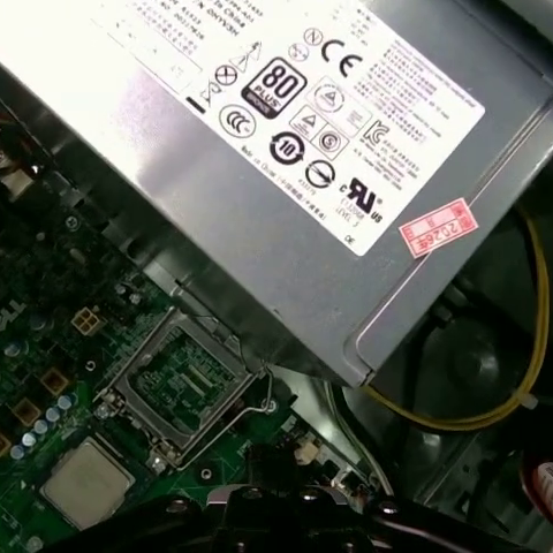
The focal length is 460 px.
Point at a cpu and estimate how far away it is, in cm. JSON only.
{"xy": [86, 479], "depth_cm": 20.7}
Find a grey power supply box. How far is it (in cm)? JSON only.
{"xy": [257, 151], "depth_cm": 8.9}
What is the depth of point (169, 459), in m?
0.21
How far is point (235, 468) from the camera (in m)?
0.22
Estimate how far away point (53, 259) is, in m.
0.22
